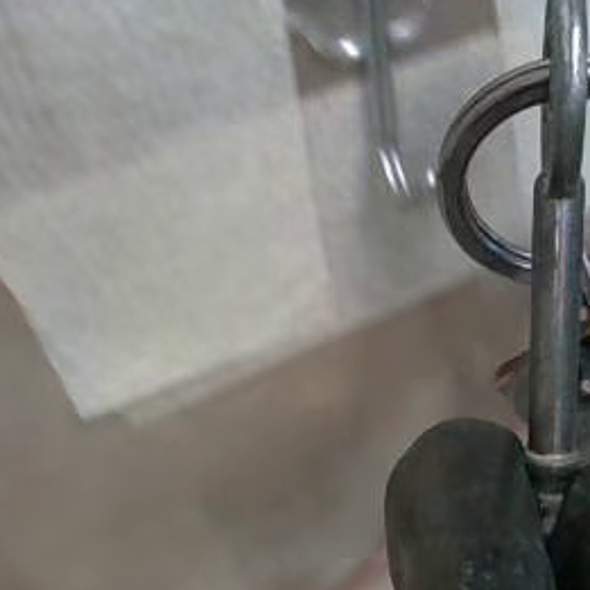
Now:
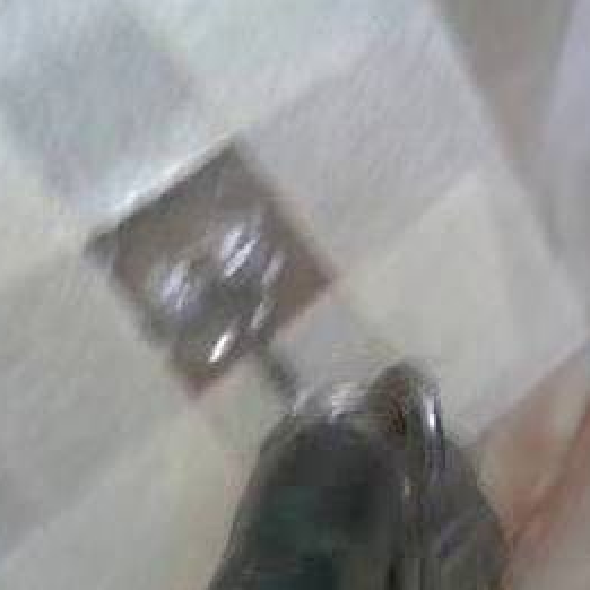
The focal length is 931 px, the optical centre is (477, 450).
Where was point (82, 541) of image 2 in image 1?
[119, 216]
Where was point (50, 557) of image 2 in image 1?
[78, 220]
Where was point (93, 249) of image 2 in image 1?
out of view
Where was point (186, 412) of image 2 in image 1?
[288, 108]
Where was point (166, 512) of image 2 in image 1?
[221, 220]
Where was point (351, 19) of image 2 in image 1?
out of view
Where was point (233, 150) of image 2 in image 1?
out of view
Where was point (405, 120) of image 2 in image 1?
out of view
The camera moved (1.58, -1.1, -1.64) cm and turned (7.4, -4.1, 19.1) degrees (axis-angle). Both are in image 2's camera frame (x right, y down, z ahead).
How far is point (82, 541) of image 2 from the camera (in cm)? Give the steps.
Match in image 1: (119, 216)
Lens distortion: small
Without the rotation = (119, 216) rotated by (-7.4, 4.1, -19.1) degrees = (163, 456)
Parallax in y = 456 − 541 = -85 px
Pixels from centre = 456 − 450 = 6 px
Depth = (focal length × move down − pixels from centre × move ahead) / parallax = (931 × (-1.1) − 6 × (-1.64)) / (-85) = (-1024.1 − (-9.84)) / (-85) = -1014.26 / (-85) = 11.9 cm
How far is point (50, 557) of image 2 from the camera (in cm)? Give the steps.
Match in image 1: (78, 220)
Lens distortion: small
Without the rotation = (78, 220) rotated by (-7.4, 4.1, -19.1) degrees = (127, 472)
Parallax in y = 472 − 557 = -85 px
Pixels from centre = 472 − 450 = 22 px
Depth = (focal length × move down − pixels from centre × move ahead) / parallax = (931 × (-1.1) − 22 × (-1.64)) / (-85) = (-1024.1 − (-36.08)) / (-85) = -988.02 / (-85) = 11.6 cm
